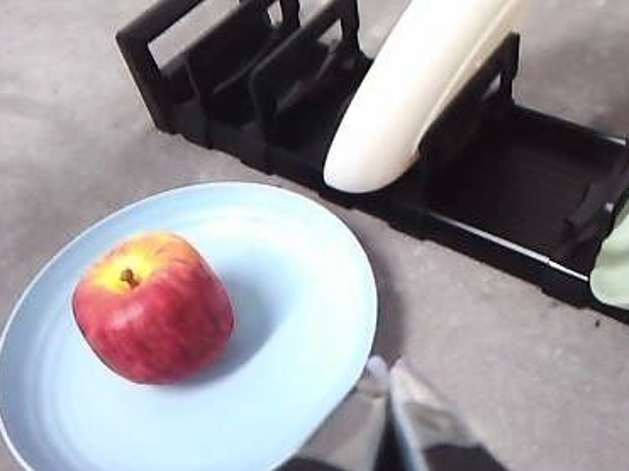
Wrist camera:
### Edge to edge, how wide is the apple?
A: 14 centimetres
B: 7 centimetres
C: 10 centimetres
B

